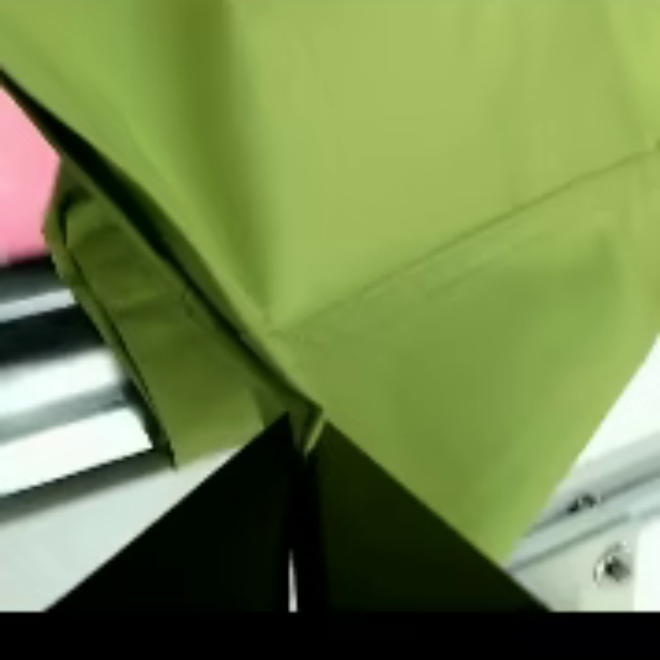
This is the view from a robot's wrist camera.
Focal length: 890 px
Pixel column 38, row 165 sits 0.22 m from the camera.
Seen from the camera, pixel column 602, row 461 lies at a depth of 0.36 m.
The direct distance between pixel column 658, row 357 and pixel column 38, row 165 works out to 0.25 m.
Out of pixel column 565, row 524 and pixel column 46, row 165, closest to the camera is pixel column 46, row 165.
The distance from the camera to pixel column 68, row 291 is 0.23 m.
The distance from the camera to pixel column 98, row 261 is 0.23 m.
